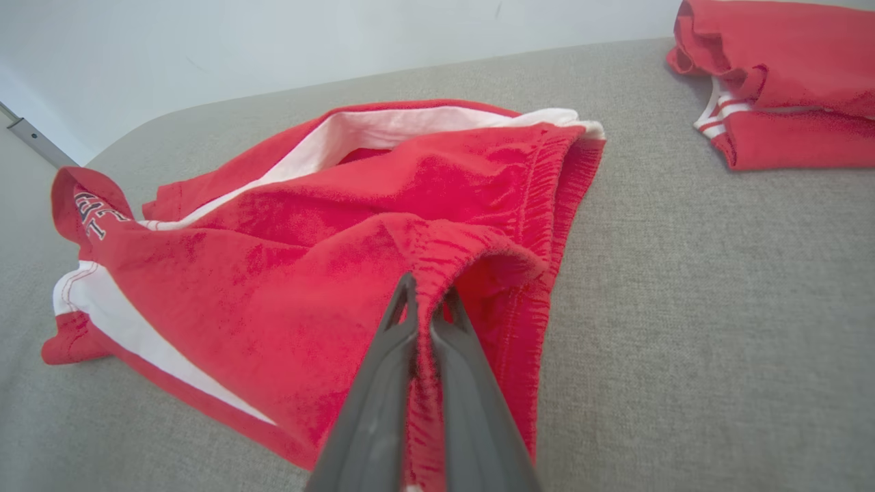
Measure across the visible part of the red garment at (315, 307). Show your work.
Real span ~ 17.9 cm
Opposite edges: (303, 466), (332, 111)
Span in the image = sqrt((332 - 303)**2 + (466 - 111)**2) = 356 px
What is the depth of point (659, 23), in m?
0.40
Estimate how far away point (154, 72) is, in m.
0.64
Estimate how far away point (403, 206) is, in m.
0.16
